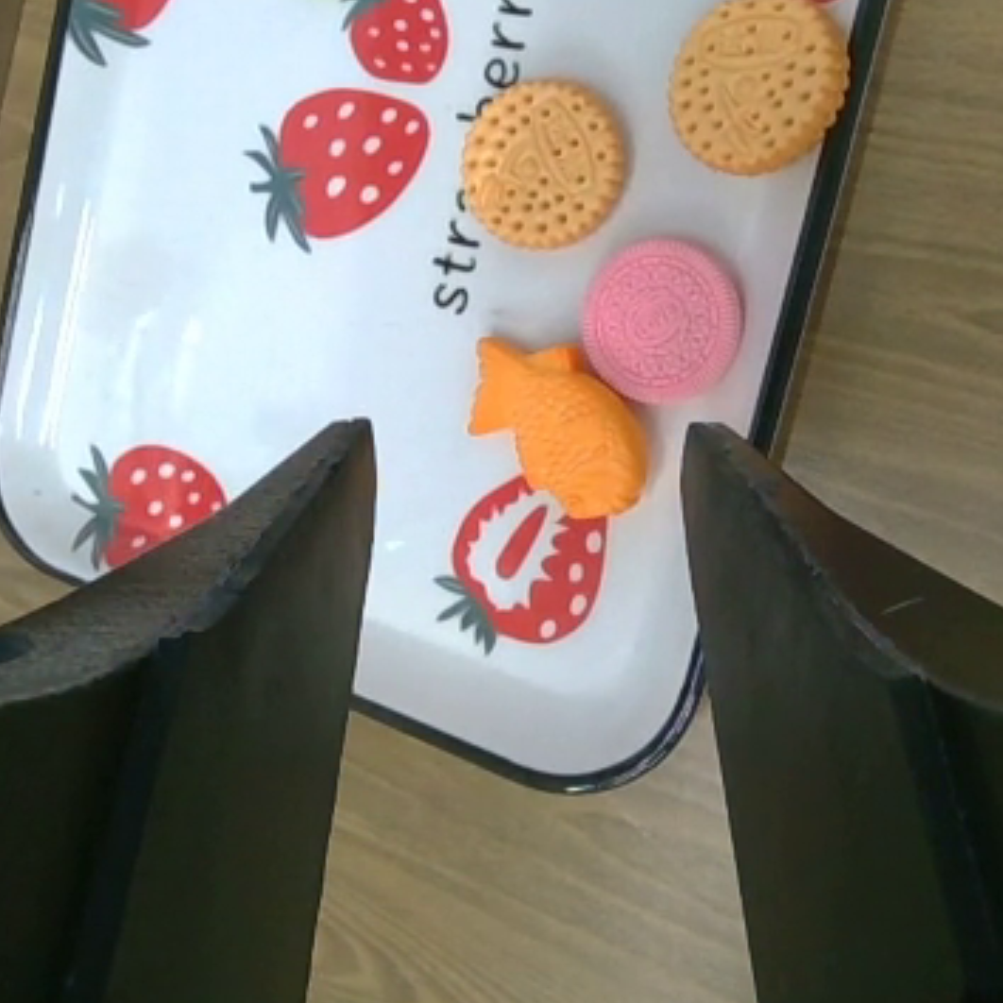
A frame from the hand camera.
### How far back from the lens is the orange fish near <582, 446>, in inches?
11.7

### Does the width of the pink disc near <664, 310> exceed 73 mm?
No.

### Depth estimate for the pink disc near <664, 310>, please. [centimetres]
29.6

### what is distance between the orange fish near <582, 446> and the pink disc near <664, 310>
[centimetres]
4.2

